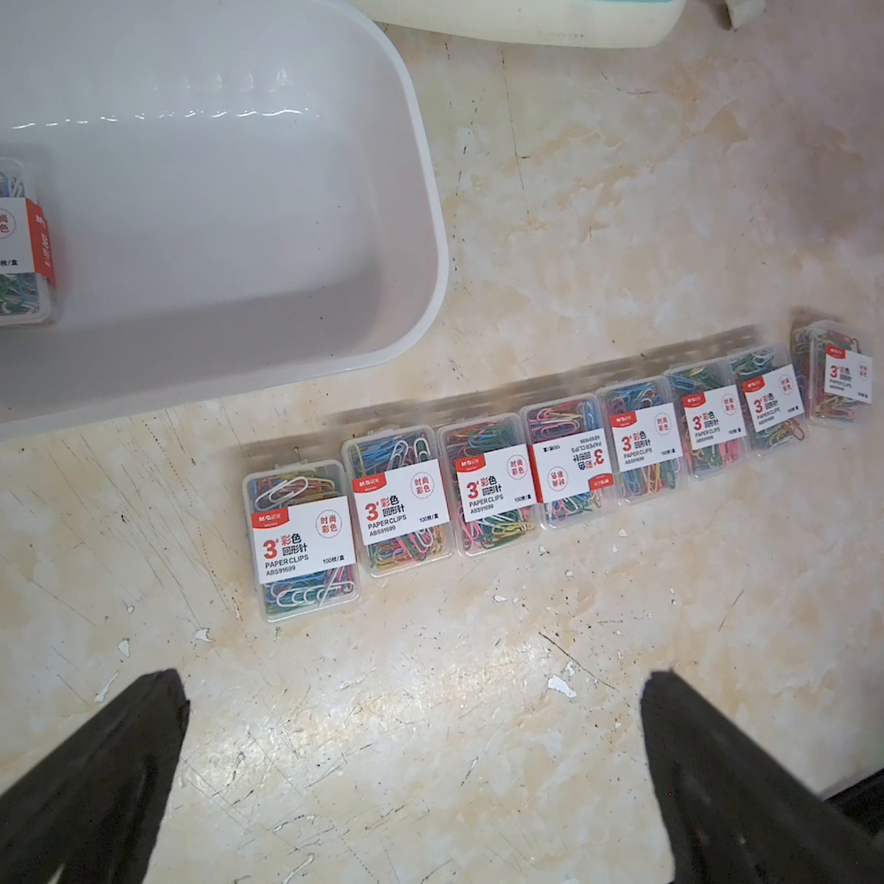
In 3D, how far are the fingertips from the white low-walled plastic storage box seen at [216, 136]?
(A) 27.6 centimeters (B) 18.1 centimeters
A
